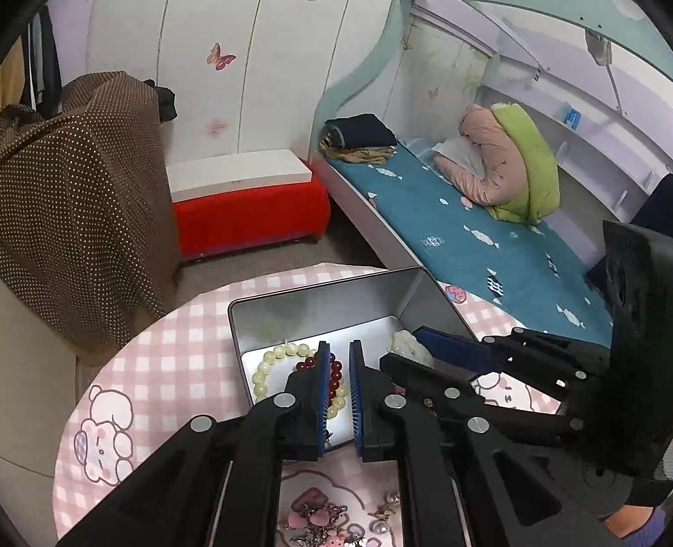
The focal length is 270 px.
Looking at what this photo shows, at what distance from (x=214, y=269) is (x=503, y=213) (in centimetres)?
141.9

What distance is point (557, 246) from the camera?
3.746ft

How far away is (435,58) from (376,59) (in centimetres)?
43.4

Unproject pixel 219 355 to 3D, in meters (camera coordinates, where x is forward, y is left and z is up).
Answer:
(0.191, 0.092, -0.064)

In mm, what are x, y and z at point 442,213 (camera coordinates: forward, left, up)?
(1025, -433, 245)

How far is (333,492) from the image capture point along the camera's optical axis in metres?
0.135

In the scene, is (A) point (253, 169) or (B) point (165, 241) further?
(A) point (253, 169)

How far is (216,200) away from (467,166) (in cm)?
120.2

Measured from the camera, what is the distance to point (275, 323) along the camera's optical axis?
0.588ft

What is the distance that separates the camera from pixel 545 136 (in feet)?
3.631

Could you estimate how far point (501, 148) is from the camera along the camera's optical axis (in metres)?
1.027

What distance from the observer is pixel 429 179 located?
4.118ft

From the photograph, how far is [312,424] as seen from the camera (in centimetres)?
7.4

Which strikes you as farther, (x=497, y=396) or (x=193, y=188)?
(x=193, y=188)

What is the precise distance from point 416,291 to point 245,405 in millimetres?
159

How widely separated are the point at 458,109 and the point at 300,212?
1.362 m

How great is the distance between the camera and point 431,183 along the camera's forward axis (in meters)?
1.223

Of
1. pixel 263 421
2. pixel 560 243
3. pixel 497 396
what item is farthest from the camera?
pixel 560 243

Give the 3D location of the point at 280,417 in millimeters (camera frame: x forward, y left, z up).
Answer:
(73, 17, -44)

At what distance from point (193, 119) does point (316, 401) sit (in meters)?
1.326

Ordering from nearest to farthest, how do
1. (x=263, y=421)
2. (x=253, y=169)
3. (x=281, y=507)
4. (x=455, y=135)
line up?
(x=263, y=421)
(x=281, y=507)
(x=253, y=169)
(x=455, y=135)

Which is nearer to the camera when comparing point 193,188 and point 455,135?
point 193,188

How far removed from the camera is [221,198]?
3.193ft
